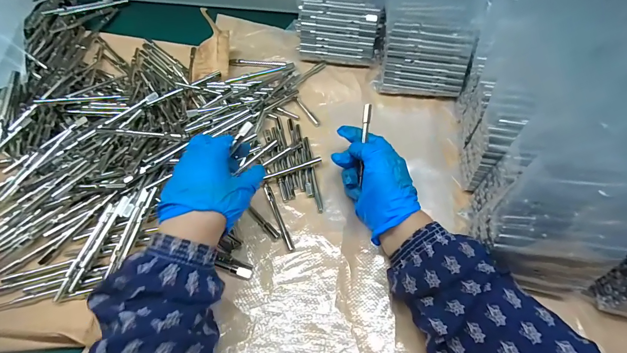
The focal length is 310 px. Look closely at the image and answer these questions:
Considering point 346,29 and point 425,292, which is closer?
point 425,292

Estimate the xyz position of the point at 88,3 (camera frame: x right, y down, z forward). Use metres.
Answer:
(-0.413, -0.319, 0.578)

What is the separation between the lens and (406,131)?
0.431 meters

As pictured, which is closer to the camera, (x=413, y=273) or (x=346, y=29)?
(x=413, y=273)

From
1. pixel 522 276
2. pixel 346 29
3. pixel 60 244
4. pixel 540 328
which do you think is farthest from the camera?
pixel 346 29

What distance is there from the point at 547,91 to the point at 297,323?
1.317ft

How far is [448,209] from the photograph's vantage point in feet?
1.269

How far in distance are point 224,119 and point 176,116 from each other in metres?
0.079

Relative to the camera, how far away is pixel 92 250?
35.5 centimetres

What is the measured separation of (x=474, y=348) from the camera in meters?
0.273

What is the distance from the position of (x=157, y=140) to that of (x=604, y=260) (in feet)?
1.673

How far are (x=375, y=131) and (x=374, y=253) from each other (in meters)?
0.167

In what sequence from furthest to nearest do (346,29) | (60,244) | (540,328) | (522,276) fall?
(346,29) → (60,244) → (522,276) → (540,328)

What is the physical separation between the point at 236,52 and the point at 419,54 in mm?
288

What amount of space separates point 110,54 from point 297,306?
50.0 centimetres

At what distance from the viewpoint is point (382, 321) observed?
0.323 m

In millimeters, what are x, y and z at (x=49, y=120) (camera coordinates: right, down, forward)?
(-359, -76, 427)

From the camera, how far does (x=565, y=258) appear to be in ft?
0.945

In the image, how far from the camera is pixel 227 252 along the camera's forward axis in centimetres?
36.0

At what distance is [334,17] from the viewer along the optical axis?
18.35 inches

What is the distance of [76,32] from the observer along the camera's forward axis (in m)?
0.535

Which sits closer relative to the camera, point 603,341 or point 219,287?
point 219,287

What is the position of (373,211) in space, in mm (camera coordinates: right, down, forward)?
(63, 36, 331)
